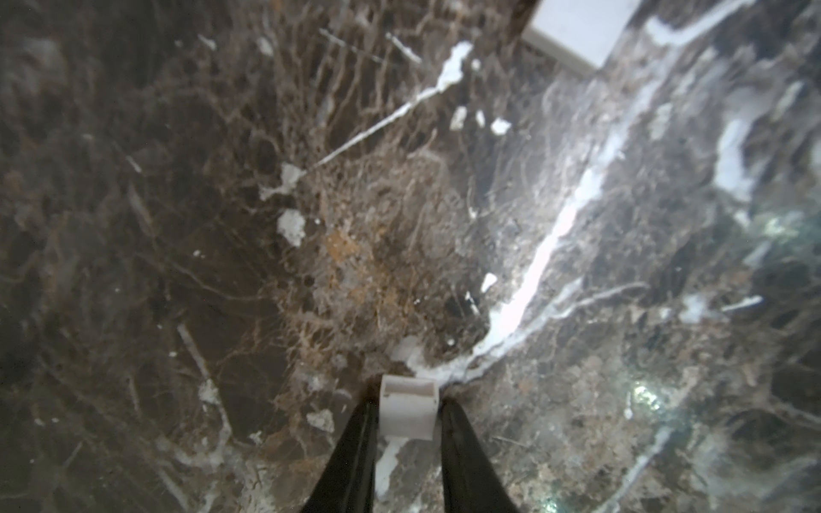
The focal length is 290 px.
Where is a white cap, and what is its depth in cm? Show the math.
Position in the image: (406, 412)
Opposite edges: (405, 438), (410, 377)
Size in the image = sqrt((410 - 405)**2 + (438 - 377)**2) = 61 px
Physical size ~ 2.1 cm
Depth = focal length * physical size / size in the image = 290 * 2.1 / 61 = 10.0 cm
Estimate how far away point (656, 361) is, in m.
0.088
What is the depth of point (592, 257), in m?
0.080
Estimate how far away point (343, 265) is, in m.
0.083
